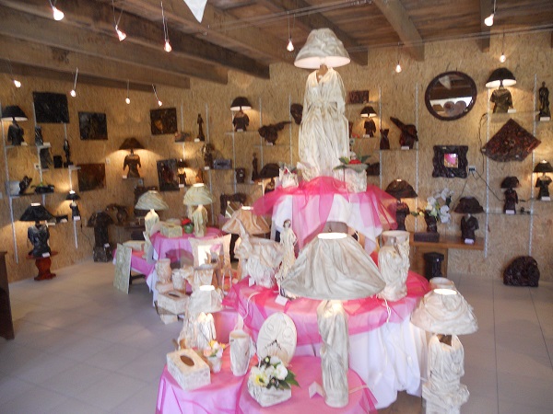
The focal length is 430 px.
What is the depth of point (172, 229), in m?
4.843
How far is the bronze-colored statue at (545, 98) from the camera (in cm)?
460.7
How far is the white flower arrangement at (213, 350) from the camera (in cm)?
225.0
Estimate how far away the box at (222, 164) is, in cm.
626.6
